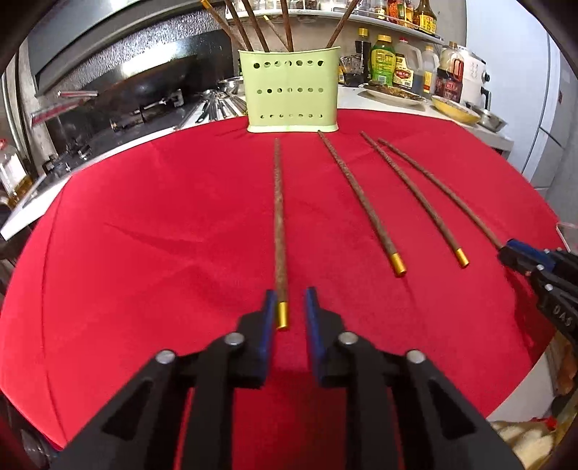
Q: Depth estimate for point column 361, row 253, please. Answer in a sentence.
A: The photo places point column 361, row 253 at a depth of 15.4 cm.
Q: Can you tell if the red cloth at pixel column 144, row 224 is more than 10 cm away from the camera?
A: yes
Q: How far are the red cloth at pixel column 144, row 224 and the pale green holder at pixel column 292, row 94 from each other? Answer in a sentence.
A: Measured point to point, the red cloth at pixel column 144, row 224 and the pale green holder at pixel column 292, row 94 are 25.3 cm apart.
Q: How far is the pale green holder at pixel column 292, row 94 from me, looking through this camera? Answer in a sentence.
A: The photo places the pale green holder at pixel column 292, row 94 at a depth of 26.3 cm.
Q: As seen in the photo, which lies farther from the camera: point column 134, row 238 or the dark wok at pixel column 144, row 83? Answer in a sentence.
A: Of the two, point column 134, row 238 and the dark wok at pixel column 144, row 83, the farther is the dark wok at pixel column 144, row 83.
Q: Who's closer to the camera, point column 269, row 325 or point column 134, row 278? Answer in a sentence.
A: Of point column 269, row 325 and point column 134, row 278, the one in front from the camera's view is point column 269, row 325.
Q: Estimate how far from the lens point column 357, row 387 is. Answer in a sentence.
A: The camera sees point column 357, row 387 at a depth of 5.1 cm.
